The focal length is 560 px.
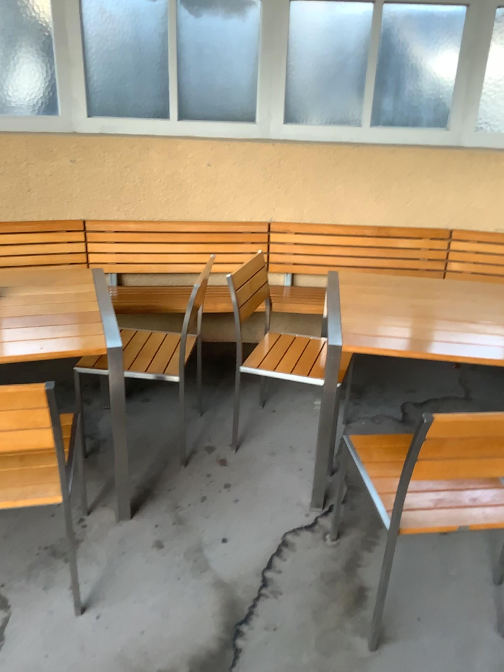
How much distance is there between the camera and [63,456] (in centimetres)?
188

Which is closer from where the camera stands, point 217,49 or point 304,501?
point 304,501

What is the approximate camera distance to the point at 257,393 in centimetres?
301

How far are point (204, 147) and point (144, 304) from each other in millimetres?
990

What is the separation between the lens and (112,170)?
3197mm

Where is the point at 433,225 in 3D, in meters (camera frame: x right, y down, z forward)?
(1.10, -0.62, 3.36)

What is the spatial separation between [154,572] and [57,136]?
233 centimetres

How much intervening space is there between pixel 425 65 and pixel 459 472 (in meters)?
2.62

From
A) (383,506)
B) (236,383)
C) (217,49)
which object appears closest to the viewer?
(383,506)

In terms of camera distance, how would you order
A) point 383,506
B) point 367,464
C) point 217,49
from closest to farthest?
point 383,506, point 367,464, point 217,49

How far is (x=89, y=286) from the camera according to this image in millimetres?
2361

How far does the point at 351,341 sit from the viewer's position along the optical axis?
2.00 meters

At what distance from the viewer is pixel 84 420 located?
2736mm

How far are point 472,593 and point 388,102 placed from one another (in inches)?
104

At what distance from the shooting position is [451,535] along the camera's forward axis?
2113 mm

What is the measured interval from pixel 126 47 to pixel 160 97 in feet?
1.02

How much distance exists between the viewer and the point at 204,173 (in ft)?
10.8

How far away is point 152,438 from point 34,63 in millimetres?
2154

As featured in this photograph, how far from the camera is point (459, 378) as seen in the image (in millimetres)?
3162

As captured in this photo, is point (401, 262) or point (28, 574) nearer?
point (28, 574)

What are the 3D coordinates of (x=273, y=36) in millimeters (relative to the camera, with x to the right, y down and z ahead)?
(126, -1665, 3168)

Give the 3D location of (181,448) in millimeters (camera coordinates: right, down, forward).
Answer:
(-323, 556, 2566)

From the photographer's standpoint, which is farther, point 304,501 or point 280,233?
point 280,233
